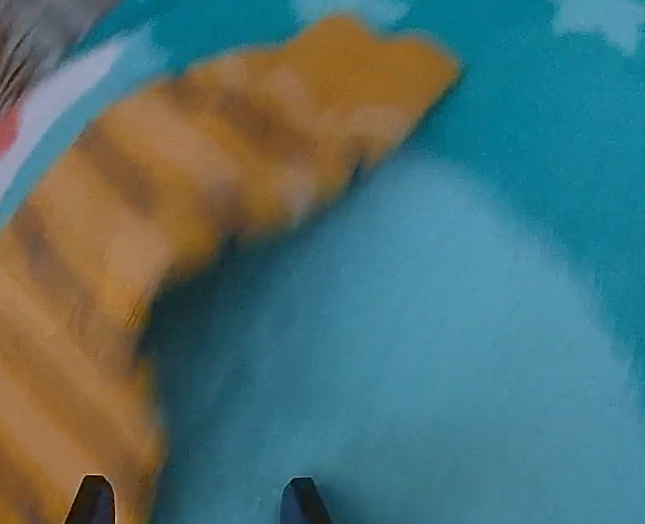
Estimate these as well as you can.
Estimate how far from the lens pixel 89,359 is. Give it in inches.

roughly 5.4 in

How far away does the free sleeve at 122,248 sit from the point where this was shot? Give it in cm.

roughly 15.4 cm

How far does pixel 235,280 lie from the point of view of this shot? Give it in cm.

roughly 15.2 cm

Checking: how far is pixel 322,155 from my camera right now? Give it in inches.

roughly 6.3 in

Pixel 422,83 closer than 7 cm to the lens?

no

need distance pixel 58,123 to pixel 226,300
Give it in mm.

roughly 145 mm

